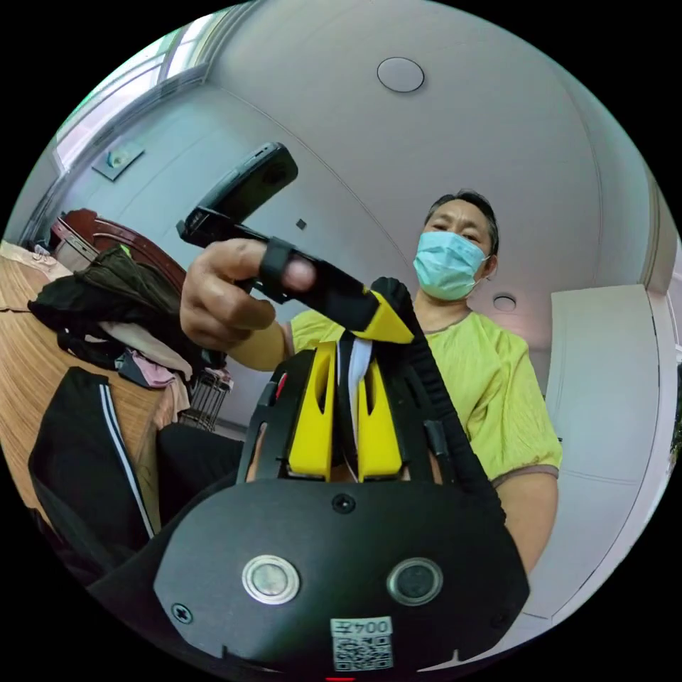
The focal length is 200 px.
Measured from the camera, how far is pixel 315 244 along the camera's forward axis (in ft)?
7.351

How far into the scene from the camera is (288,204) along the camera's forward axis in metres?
1.943

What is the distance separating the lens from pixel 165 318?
30.88 inches

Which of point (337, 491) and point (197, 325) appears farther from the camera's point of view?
point (197, 325)

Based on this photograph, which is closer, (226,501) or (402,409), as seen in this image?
(226,501)

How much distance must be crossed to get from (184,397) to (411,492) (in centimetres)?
128.2

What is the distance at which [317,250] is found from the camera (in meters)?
2.241

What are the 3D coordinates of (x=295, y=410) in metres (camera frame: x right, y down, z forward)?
(-0.019, 0.026, 0.079)

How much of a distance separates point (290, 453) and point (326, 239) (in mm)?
2649

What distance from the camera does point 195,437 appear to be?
0.439m

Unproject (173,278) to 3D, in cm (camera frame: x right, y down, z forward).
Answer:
(-149.8, -60.7, 133.4)

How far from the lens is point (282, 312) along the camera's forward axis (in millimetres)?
1958

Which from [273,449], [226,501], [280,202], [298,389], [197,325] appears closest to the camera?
[226,501]

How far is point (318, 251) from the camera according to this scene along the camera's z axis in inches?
88.71

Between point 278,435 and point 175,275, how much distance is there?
2.067 meters

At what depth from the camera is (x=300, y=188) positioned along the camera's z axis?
1981 mm

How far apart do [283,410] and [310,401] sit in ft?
0.040

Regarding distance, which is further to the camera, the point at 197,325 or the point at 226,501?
the point at 197,325

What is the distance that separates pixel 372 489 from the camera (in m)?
0.049

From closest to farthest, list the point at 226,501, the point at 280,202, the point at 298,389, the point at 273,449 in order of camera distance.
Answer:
the point at 226,501
the point at 273,449
the point at 298,389
the point at 280,202

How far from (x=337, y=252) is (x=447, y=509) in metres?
2.704

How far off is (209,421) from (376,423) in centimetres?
199.7

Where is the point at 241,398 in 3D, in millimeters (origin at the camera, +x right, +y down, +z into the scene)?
(-1045, 529, 1872)
